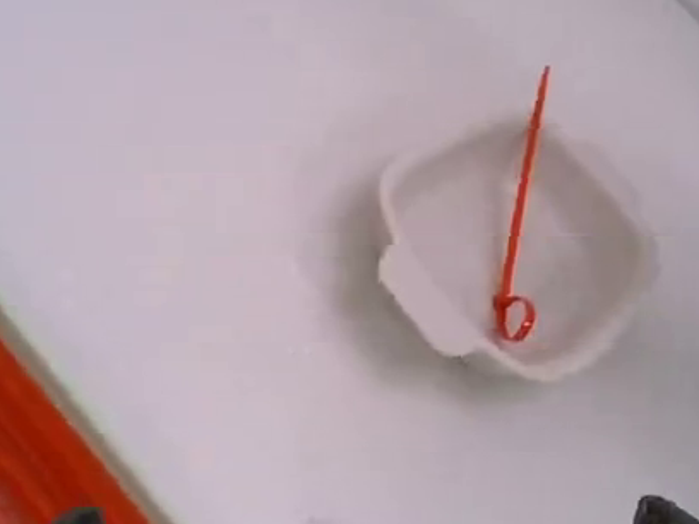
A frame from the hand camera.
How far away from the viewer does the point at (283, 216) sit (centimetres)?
34.7 centimeters

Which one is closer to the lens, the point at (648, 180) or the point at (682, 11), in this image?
The point at (648, 180)

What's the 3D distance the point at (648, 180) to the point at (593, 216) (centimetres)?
15.2 centimeters

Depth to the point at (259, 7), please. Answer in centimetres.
43.0 centimeters

